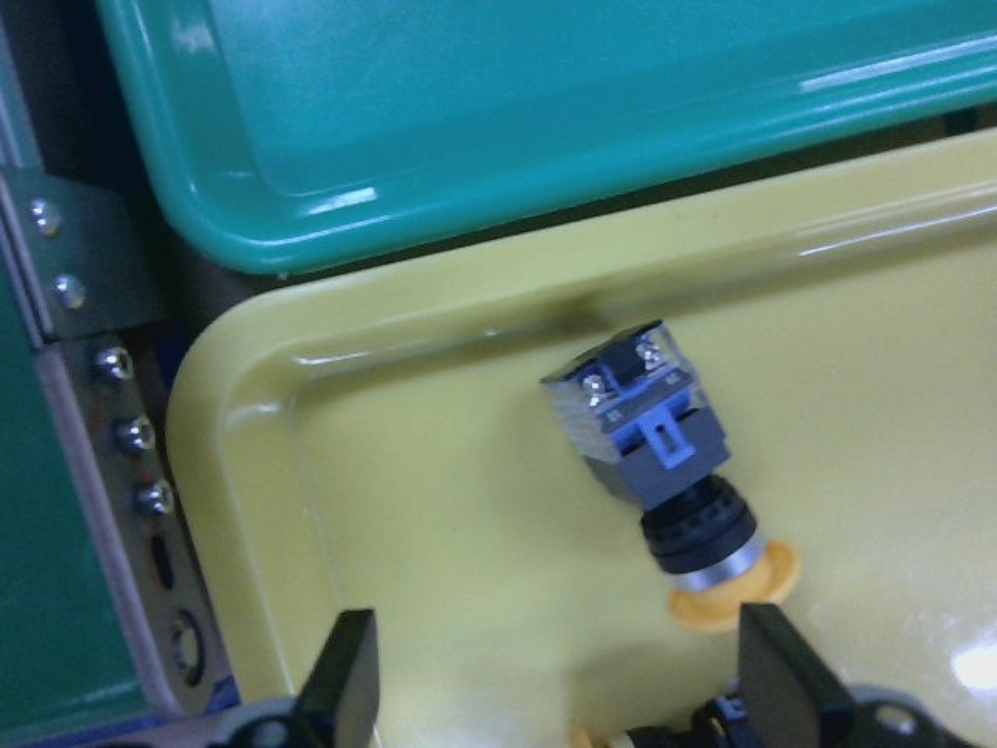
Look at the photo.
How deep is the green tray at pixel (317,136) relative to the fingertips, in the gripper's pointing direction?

About 0.054m

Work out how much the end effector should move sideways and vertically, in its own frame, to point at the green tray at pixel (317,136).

0.063m left, then 0.118m up

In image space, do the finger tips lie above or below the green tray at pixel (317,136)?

Below

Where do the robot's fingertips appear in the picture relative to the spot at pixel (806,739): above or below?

Above

